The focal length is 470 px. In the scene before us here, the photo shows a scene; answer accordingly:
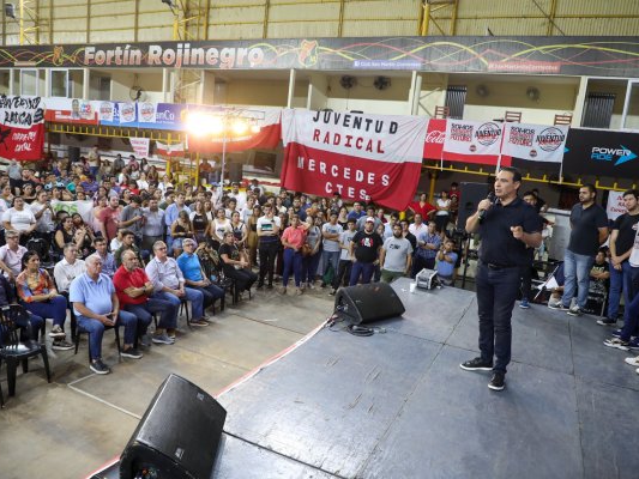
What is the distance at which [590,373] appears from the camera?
13.7 ft

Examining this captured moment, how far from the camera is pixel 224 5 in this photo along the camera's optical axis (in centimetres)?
1876

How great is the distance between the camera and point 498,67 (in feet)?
39.8

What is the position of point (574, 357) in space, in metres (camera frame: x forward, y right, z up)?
(4.51, 2.51, -1.16)

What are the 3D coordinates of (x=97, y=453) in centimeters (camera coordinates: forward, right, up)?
(386, -182, -176)

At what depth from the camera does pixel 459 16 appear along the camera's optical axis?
14.8 meters

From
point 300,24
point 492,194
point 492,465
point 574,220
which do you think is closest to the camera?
point 492,465

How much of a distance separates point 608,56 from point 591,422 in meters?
10.7

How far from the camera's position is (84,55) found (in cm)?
1915

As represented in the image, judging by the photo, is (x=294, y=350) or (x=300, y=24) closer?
(x=294, y=350)

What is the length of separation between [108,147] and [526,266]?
21.2 metres

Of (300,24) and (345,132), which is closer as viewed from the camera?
(345,132)

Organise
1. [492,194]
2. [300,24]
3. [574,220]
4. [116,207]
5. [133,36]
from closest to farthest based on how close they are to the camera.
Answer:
1. [492,194]
2. [574,220]
3. [116,207]
4. [300,24]
5. [133,36]

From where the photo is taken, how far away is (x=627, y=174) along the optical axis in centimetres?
922

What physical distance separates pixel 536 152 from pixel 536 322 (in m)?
5.45

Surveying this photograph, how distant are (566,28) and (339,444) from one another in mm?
14887

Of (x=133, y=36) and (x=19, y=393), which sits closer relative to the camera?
(x=19, y=393)

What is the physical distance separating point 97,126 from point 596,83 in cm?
1676

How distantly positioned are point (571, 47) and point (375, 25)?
268 inches

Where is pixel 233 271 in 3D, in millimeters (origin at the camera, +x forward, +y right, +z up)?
(7897, -1456, -536)

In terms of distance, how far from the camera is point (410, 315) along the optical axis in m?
5.43

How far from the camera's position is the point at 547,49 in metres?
11.6

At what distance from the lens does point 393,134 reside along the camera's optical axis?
1043 centimetres
